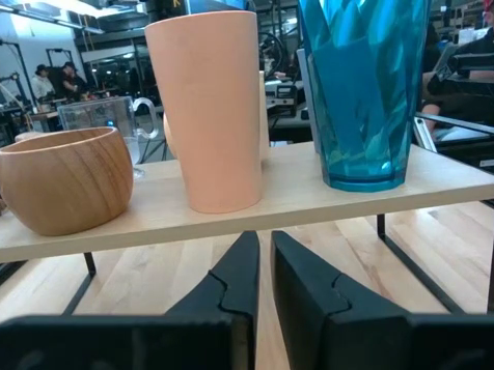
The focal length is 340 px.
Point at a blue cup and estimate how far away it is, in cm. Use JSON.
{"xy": [363, 34], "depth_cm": 21.0}
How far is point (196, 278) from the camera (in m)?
0.423
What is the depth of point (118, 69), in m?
4.108
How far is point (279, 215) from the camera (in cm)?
23.7
